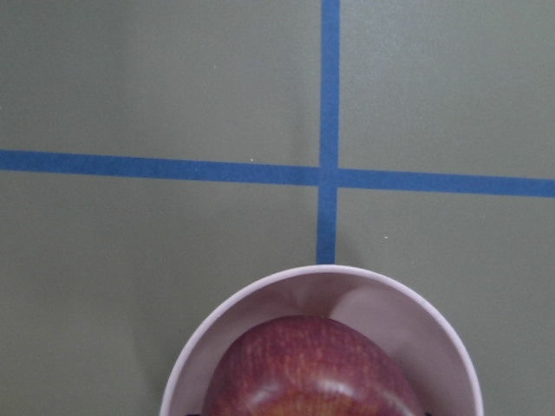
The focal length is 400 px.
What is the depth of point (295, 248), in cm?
20.8
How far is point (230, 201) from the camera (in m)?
0.206
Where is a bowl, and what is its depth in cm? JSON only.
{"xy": [370, 302], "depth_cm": 18.1}
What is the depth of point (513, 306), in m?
0.217
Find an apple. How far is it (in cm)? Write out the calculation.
Location: (293, 366)
Edge pixels: (217, 365), (396, 365)
Size in the image = 396 − 217 = 179 px
Real size ≈ 7.0 cm
Depth = focal length × real size ÷ size in the image = 400 × 7.0 ÷ 179 = 15.6 cm
